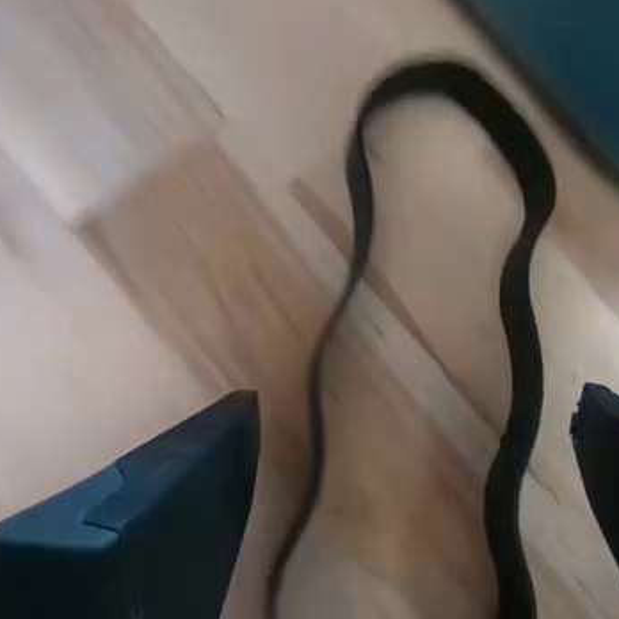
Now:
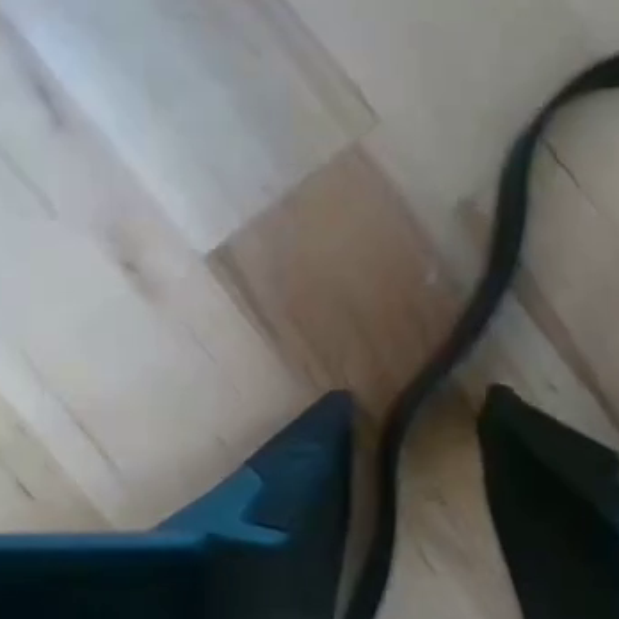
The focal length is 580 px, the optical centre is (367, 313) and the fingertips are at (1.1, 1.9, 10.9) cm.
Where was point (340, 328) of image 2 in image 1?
[194, 287]
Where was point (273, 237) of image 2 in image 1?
[136, 211]
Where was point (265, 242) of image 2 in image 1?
[129, 215]
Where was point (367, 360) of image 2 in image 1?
[219, 314]
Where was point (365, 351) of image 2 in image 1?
[217, 307]
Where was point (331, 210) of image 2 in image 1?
[186, 189]
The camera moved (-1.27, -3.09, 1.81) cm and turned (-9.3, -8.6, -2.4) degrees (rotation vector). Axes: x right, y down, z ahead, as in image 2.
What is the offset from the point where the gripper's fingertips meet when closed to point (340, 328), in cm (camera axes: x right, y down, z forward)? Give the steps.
In image 1: (194, 287)
Lens distortion: small
Corrected for the turn = (194, 287) rotated by (9.3, 8.6, 2.4) degrees = (286, 188)
Parallax in y = 188 - 328 = -140 px
Pixels from centre = 188 - 313 = -125 px
Depth = (focal length · move down - pixels from centre · move ahead) / parallax = (580 · (-3.09) - (-125) · 1.81) / (-140) = (-1792.2 - (-226.25)) / (-140) = -1565.95 / (-140) = 11.2 cm
Right of the camera = (x - centre x) · depth / focal length = (340 - 367) · 11.2 / 580 = -0.5 cm
Down from the camera = (y - centre y) · depth / focal length = (328 - 313) · 11.2 / 580 = 0.3 cm
From the fingertips = (right, down, depth) - fingertips = (-0.5, 0.3, 11.2) - (1.1, 1.9, 10.9) = (-1.6, -1.6, 0.3) cm
Between the fingers? maybe
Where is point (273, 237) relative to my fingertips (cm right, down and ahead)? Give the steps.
In image 1: (136, 211)
Lens distortion: small
Corrected for the turn = (136, 211) rotated by (9.3, 8.6, 2.4) degrees = (231, 109)
Parallax in y = 109 - 237 = -128 px
Pixels from centre = 109 - 313 = -204 px
Depth = (focal length · move down - pixels from centre · move ahead) / parallax = (580 · (-3.09) - (-204) · 1.81) / (-128) = (-1792.2 - (-369.24)) / (-128) = -1422.96 / (-128) = 11.1 cm
Right of the camera = (x - centre x) · depth / focal length = (273 - 367) · 11.1 / 580 = -1.8 cm
Down from the camera = (y - centre y) · depth / focal length = (237 - 313) · 11.1 / 580 = -1.5 cm
From the fingertips = (right, down, depth) - fingertips = (-1.8, -1.5, 11.1) - (1.1, 1.9, 10.9) = (-2.9, -3.4, 0.2) cm
Between the fingers? no
